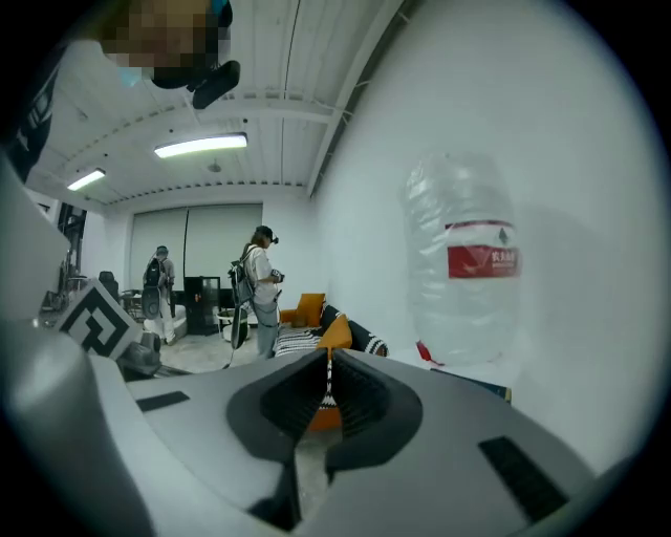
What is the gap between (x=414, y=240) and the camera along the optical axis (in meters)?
0.337

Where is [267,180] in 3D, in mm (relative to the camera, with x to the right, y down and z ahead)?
(-1255, -1646, 2638)

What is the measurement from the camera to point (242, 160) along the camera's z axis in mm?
1976

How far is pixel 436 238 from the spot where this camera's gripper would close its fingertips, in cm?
28.6

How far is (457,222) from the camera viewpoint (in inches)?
9.38

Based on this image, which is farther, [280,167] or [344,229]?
[280,167]

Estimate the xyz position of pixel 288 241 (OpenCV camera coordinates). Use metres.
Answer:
(-0.831, -0.482, 2.794)

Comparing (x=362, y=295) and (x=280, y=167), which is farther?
(x=280, y=167)

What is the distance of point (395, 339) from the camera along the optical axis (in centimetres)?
79.5

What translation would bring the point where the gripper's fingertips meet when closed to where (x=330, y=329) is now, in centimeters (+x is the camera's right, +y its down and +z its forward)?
(-2.3, 42.5, 107.6)

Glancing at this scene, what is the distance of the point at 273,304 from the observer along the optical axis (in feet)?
4.879

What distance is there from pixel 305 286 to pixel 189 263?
2379 mm

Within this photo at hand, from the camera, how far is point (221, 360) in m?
1.547

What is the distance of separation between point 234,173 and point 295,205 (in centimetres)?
124.4

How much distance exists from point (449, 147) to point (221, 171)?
3169 mm

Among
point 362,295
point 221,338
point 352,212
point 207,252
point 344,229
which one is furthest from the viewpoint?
point 207,252

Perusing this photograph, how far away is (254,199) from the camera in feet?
8.821

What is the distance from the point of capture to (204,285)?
223.4cm

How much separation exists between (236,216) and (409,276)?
3.314 m

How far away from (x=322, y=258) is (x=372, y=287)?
141.3 cm

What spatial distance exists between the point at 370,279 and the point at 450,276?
82.1 cm

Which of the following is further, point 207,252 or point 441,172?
point 207,252

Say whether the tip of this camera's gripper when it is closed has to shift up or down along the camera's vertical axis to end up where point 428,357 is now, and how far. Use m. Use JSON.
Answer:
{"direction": "down", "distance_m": 0.148}

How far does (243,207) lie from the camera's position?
2758 millimetres

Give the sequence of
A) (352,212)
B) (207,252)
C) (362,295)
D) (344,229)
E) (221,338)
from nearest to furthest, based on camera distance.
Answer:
(362,295), (352,212), (344,229), (221,338), (207,252)

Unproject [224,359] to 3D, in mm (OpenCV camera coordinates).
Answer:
(-1364, 1133, 1582)

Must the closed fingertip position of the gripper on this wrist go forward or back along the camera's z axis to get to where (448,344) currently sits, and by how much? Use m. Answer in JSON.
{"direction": "forward", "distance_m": 0.151}
